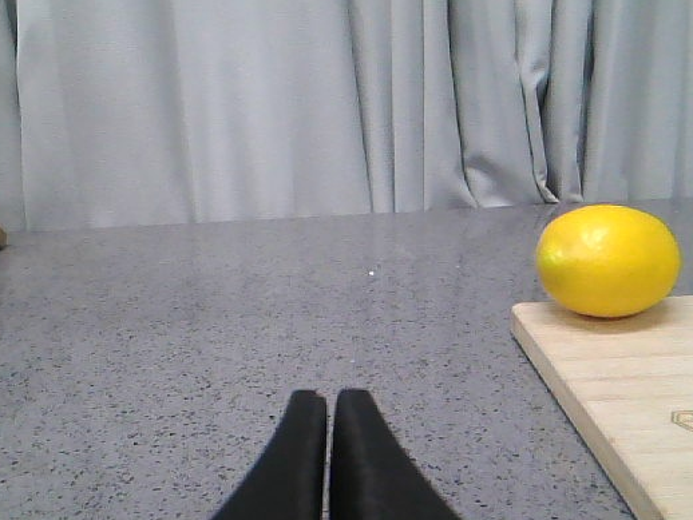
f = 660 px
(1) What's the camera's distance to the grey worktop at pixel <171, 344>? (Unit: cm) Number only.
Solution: 43
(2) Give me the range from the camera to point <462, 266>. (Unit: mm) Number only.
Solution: 547
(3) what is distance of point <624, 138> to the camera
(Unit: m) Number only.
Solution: 0.73
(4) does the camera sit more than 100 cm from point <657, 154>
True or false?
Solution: False
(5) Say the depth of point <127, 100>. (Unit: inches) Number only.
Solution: 27
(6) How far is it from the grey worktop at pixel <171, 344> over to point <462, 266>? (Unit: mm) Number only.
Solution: 246
